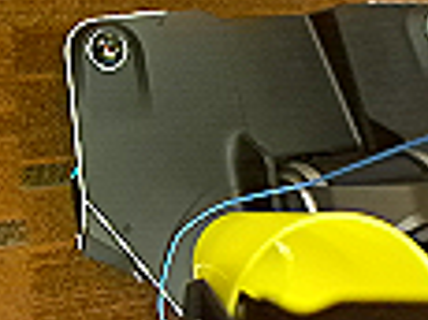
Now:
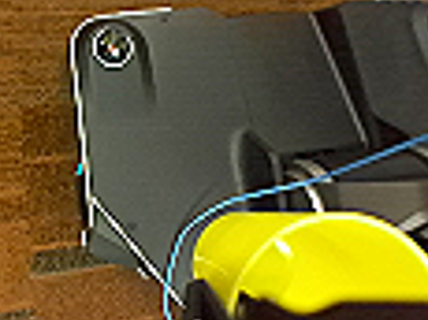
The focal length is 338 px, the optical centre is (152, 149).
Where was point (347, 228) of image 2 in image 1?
on the gripper
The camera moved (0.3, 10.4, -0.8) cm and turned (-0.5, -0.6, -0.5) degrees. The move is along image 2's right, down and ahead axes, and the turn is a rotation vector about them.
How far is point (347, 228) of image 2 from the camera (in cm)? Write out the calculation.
Same point in image 1: it moves with the camera, so can't triangulate
Depth by eye ≈ 14.1 cm
